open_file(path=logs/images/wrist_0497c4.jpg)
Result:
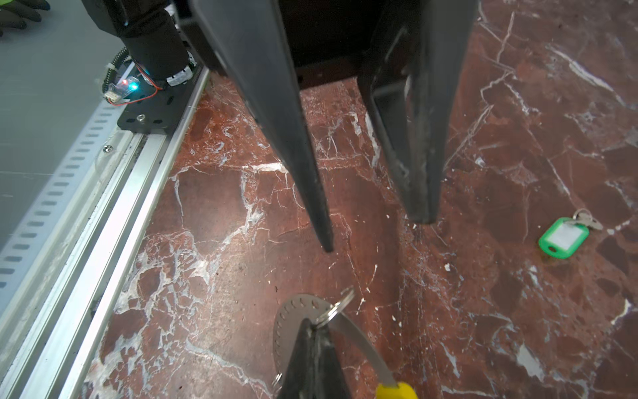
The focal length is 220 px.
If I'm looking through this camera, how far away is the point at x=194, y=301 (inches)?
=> About 7.6 inches from the camera.
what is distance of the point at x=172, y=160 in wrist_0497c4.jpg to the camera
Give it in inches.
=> The camera is 10.3 inches from the point at x=172, y=160 in wrist_0497c4.jpg.
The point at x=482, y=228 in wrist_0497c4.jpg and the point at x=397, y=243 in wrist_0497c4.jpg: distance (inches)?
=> Around 3.2 inches, point to point.
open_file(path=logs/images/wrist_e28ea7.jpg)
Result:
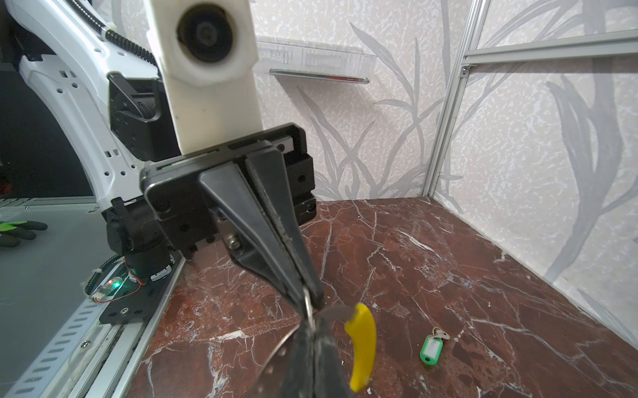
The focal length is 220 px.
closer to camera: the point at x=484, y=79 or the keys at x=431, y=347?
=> The keys at x=431, y=347 is closer.
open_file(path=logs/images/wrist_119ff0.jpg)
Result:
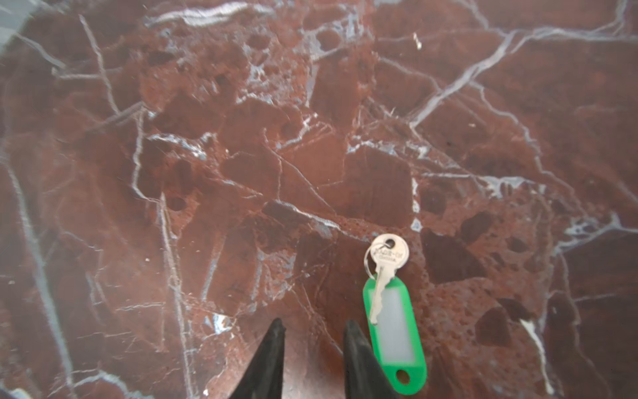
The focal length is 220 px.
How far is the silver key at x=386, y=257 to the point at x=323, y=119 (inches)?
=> Close to 3.5 inches.
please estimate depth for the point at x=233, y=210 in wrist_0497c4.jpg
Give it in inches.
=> It's roughly 9.1 inches from the lens.
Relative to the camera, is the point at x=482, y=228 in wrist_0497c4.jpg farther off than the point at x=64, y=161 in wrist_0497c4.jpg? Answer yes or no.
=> no
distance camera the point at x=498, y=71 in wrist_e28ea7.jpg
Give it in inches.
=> I'd estimate 22.0 inches.
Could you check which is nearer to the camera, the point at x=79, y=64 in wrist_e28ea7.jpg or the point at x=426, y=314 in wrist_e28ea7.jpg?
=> The point at x=79, y=64 in wrist_e28ea7.jpg, it seems.
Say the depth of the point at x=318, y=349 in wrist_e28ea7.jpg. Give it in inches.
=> Roughly 2.9 inches.
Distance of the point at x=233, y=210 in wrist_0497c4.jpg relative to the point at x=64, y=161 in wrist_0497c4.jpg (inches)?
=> 8.6 inches or so.
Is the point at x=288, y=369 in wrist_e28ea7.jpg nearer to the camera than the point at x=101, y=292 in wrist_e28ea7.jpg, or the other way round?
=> Closer: the point at x=288, y=369 in wrist_e28ea7.jpg
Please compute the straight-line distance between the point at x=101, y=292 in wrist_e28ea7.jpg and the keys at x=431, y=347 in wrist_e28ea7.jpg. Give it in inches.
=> 20.7 inches or so.
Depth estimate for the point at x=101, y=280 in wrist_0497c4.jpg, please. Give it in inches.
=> Looks like 8.1 inches.
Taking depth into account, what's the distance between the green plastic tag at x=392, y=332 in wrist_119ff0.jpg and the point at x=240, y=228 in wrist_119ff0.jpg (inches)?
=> I get 3.9 inches.
